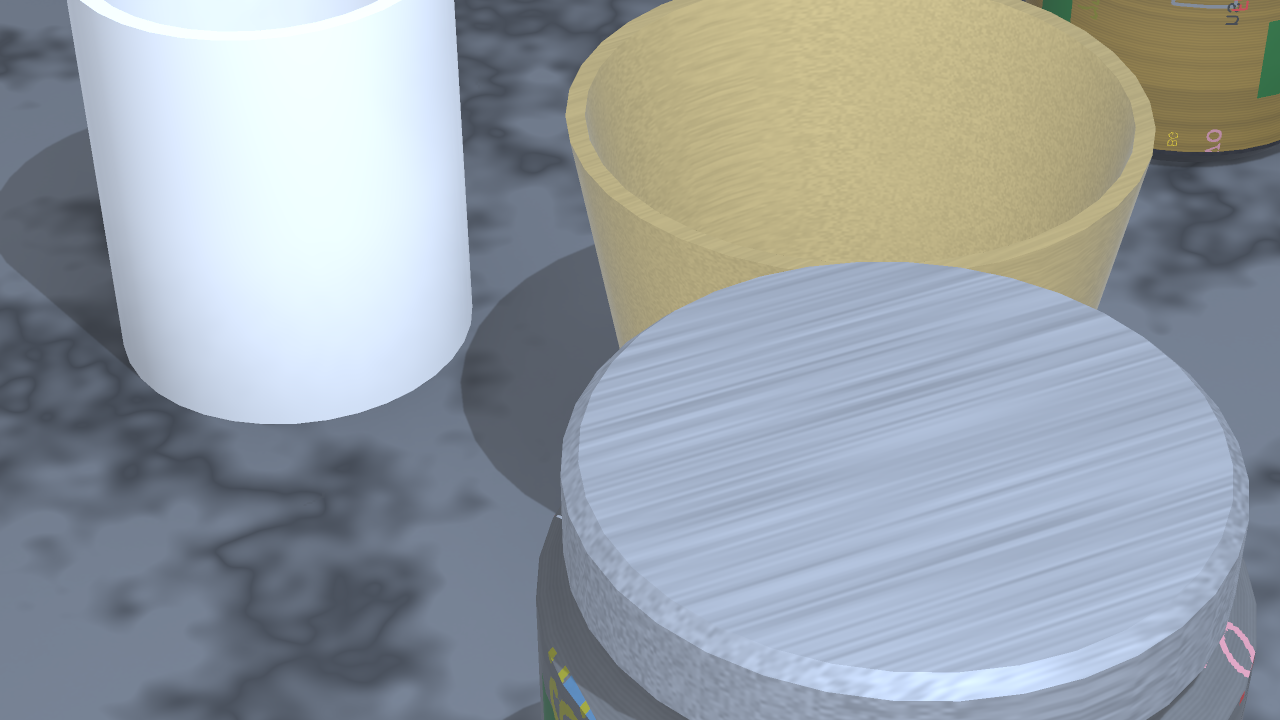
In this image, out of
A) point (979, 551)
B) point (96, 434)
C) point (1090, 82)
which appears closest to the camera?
point (979, 551)

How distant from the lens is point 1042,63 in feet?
1.33

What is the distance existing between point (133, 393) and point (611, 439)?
0.20m

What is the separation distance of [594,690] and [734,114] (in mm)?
172

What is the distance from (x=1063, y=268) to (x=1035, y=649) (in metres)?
0.12

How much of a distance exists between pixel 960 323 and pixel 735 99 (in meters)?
0.14

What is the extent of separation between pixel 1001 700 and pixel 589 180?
0.14 metres

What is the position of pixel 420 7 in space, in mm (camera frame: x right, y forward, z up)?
(-37, 412, 59)

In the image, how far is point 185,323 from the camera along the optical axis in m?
0.43

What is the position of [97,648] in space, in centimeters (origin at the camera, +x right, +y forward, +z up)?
(-8.7, 39.7, -4.6)

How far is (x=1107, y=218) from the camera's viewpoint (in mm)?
359

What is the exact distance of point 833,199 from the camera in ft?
1.42

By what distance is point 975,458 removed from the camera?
272 mm

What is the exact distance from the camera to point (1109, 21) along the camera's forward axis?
495mm

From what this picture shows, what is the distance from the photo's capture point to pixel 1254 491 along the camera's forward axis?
42.6cm

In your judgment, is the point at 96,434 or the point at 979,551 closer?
the point at 979,551

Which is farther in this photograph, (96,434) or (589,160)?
(96,434)

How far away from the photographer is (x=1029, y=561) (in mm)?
258

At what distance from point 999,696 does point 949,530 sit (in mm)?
23

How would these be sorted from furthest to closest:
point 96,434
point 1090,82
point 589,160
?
point 96,434, point 1090,82, point 589,160

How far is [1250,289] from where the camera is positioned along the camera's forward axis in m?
0.47

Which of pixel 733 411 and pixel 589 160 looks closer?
pixel 733 411

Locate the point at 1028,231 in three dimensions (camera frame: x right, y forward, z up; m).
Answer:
(0.065, 0.416, 0.022)
